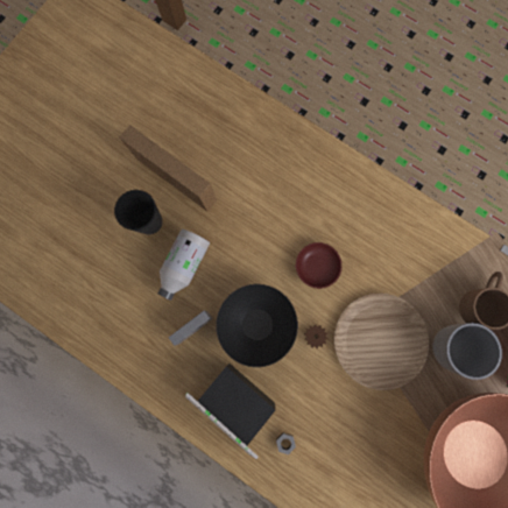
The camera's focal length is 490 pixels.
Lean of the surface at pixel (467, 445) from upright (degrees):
90
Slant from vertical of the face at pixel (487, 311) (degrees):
90
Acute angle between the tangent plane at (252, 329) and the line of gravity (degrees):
90
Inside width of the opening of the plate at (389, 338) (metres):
0.17
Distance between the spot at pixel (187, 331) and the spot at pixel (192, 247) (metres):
0.15
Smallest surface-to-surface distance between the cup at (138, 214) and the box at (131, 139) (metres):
0.05
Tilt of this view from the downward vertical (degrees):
8
